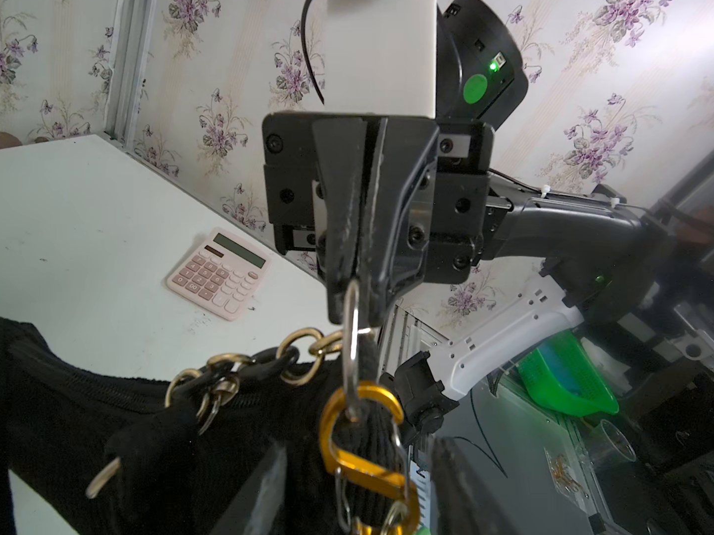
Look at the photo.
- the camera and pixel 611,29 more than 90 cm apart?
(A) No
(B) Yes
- A
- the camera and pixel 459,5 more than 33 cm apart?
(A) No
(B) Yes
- A
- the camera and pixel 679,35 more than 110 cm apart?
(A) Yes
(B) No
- B
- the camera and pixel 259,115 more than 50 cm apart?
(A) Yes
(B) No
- A
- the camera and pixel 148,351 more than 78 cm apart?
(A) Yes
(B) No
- B
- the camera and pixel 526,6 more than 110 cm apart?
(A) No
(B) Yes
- A
